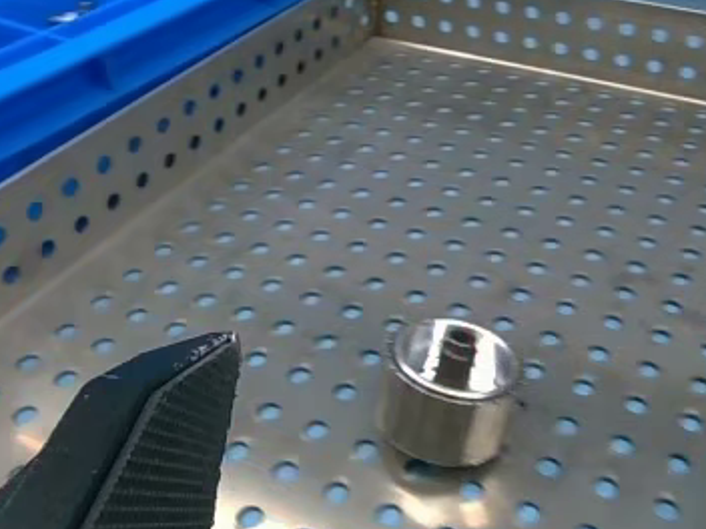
> What's the z-distance of the spot at (x=13, y=149) from the camera (inches)? Return JSON.
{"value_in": 11.2}
> Would you say the spot at (x=93, y=315) or the upright metal roller located at (x=450, y=387) is farther from the camera? Return JSON.
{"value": "spot at (x=93, y=315)"}
> Tell me how far into the scene the spot at (x=201, y=357) sits, measured from the camera. Answer in inches. Return JSON.
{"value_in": 3.6}
> Pick the nearer of the spot at (x=652, y=461) and the spot at (x=213, y=107). Return JSON.
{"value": "spot at (x=652, y=461)"}
> How far would I have to move to get from the spot at (x=201, y=357) to the upright metal roller located at (x=450, y=387) in a straight line (inches)? Return JSON.
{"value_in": 4.7}
